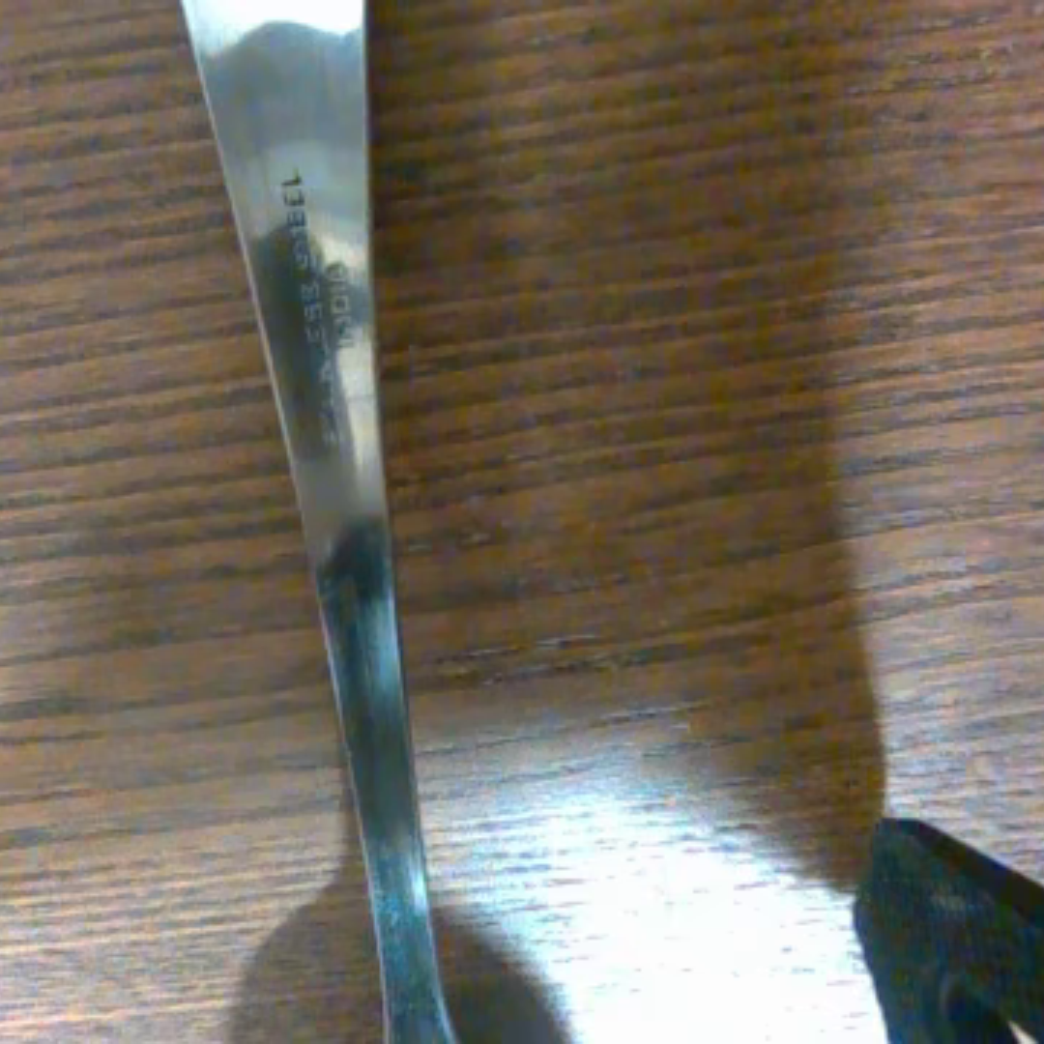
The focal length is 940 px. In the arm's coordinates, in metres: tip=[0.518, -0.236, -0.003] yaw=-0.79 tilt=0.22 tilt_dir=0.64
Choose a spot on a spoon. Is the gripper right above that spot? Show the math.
Spoon: at (276, 44)
Going straight down, the gripper lands at: (397, 845)
Error right in the image ≈ -0.010 m
Error up in the image ≈ 0.076 m
Image right, in the arm's axes = (cos(yaw), sin(yaw)) = (cos(-0.79), sin(-0.79)) = (0.704, -0.710)
Image up, in the arm's axes = (-sin(yaw), cos(yaw)) = (0.710, 0.704)
Move = error right × image right + error up × image up = -0.010 × (0.704, -0.710) + 0.076 × (0.710, 0.704) = (0.047, 0.061) m
New position = tip + move = (0.518, -0.236) + (0.047, 0.061) = (0.565, -0.175) m
Distance to move = √(0.047² + 0.061²) = 0.077 m
Lined up (within 0.02 m)? 0.077 ≥ 0.02, so no
